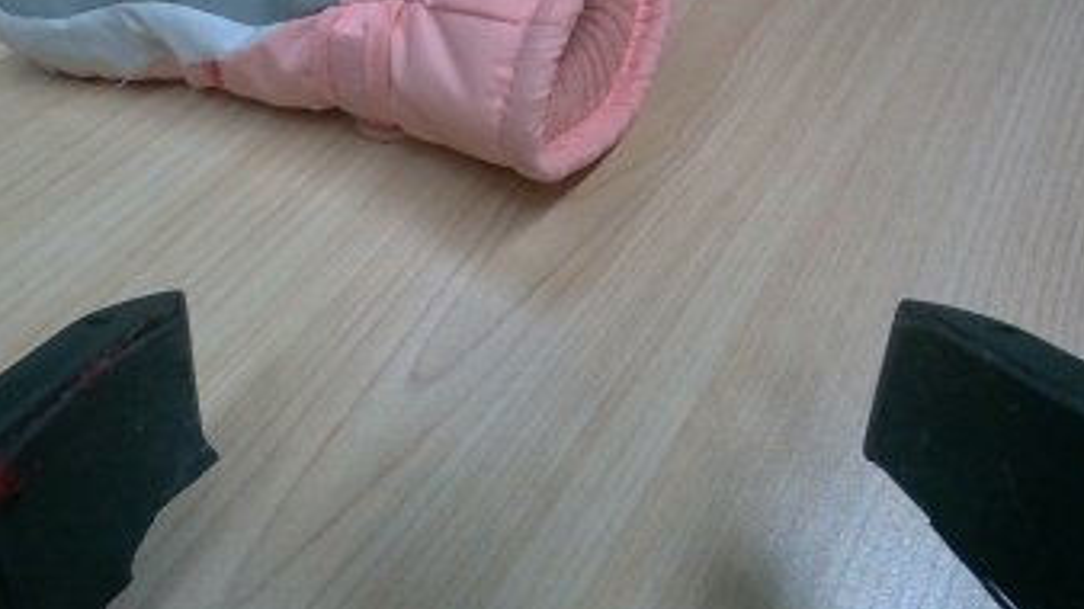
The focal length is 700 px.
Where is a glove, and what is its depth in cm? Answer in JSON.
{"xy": [466, 27], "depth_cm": 14.6}
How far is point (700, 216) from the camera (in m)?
0.16
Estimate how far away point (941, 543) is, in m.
0.11
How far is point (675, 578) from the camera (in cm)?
11.1
